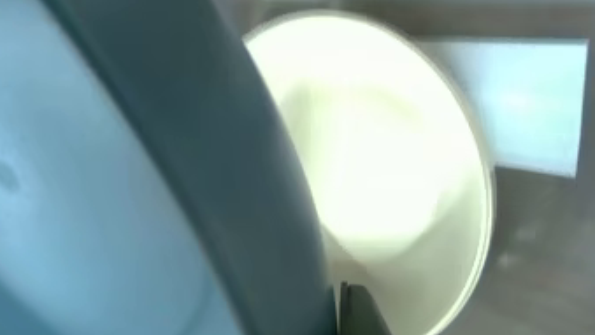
the point at column 343, row 44 depth ... 33.7 cm
Distance (the point at column 274, row 192, the point at column 76, row 295) ... 9.4 cm
estimated 3D distance, the point at column 343, row 44 to the point at column 51, row 318 ... 23.3 cm
